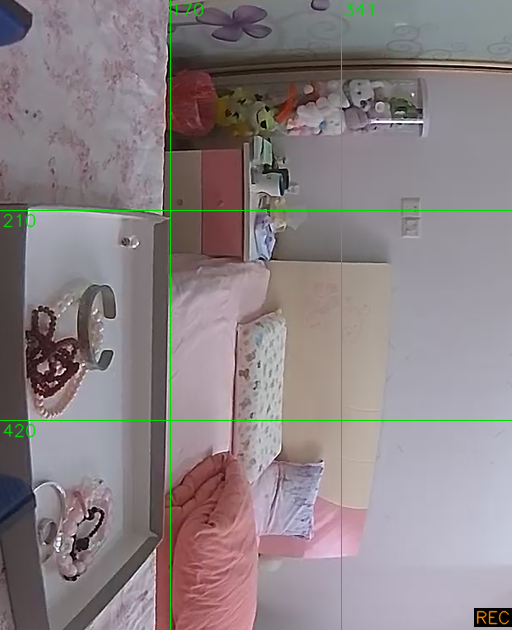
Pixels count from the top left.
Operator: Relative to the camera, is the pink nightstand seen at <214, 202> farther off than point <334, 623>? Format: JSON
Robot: {"result": false}
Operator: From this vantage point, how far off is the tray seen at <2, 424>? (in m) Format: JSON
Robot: {"result_m": 0.28}
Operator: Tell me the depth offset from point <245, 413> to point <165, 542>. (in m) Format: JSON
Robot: {"result_m": -0.68}
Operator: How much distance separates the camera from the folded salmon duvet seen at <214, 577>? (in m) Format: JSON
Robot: {"result_m": 1.28}
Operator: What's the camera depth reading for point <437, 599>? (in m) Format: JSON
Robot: {"result_m": 2.50}
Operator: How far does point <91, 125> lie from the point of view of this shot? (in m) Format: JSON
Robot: {"result_m": 0.38}
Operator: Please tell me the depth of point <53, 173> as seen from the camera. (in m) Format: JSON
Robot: {"result_m": 0.33}
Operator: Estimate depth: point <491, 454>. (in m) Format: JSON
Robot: {"result_m": 2.32}
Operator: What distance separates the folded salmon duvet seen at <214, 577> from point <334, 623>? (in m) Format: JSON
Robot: {"result_m": 1.84}
